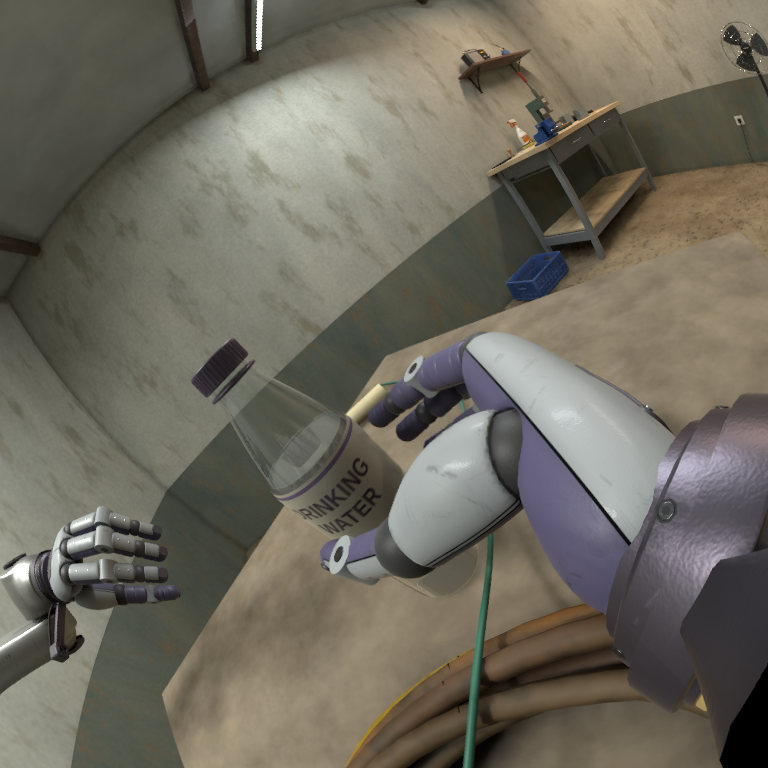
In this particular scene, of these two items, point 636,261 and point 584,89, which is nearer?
point 636,261

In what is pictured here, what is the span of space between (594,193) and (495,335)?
3243 millimetres

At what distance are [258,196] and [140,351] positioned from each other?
1.191m

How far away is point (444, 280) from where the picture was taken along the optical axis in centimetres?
215.2

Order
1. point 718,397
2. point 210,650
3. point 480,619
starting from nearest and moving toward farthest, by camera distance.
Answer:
point 480,619
point 718,397
point 210,650

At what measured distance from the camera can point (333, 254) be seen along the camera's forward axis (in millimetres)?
1902

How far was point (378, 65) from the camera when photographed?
163.5cm

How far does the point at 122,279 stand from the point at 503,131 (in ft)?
9.821

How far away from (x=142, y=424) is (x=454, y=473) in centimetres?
229.6

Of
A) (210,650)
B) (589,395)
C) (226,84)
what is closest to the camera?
(589,395)

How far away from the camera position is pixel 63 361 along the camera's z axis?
1455 mm

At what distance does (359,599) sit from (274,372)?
71.85 inches

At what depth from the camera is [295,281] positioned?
1.870 meters

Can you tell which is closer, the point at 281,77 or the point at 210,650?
the point at 210,650

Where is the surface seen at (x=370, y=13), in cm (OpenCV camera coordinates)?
(-11.0, -301.8, 146.0)

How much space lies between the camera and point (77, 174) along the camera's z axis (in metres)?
1.115

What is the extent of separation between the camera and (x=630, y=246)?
1720 mm

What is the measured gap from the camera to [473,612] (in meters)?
0.190

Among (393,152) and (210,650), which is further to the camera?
(393,152)

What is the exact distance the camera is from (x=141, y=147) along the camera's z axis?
1327 mm

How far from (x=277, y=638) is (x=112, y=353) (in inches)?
83.09

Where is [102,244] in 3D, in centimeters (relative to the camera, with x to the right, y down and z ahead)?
(-176.2, -87.3, 140.8)

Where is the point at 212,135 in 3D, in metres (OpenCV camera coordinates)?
(-1.081, -1.567, 1.473)
